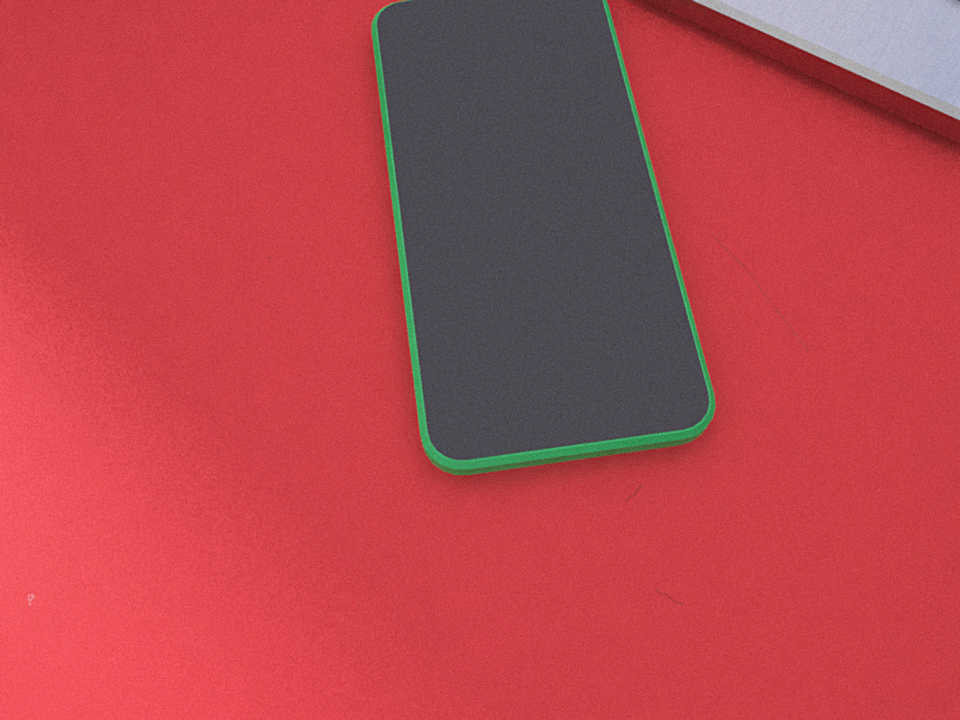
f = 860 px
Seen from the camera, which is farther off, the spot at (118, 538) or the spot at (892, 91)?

The spot at (892, 91) lies farther out.

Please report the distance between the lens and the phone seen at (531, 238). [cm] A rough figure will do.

It's about 24 cm away.

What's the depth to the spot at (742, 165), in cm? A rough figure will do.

Roughly 26 cm.

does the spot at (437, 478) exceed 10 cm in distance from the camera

Yes.

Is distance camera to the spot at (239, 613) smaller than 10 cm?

No.

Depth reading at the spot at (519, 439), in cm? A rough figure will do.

About 22 cm from the camera.

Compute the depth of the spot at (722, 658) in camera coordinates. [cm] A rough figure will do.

Approximately 20 cm.

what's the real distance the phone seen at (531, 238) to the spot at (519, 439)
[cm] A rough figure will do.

Just about 6 cm.

